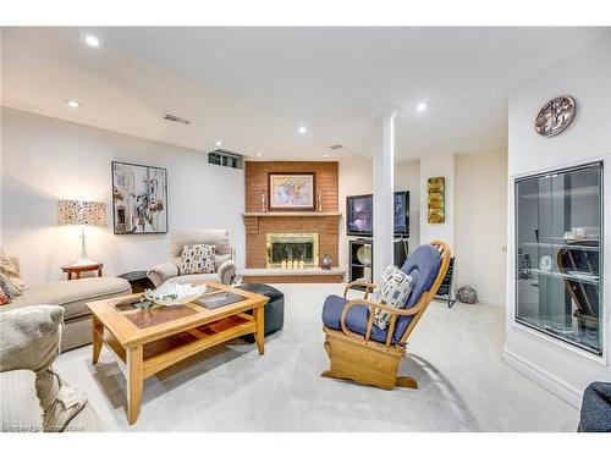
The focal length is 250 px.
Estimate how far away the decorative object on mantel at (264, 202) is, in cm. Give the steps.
Opposite edges: (264, 192), (264, 212)
Actual size ≈ 39.3 cm
Size in the image = 212 - 192 = 20 px
Distance from the camera = focal length * actual size / size in the image = 250 * 39.3 / 20 = 491.2 cm
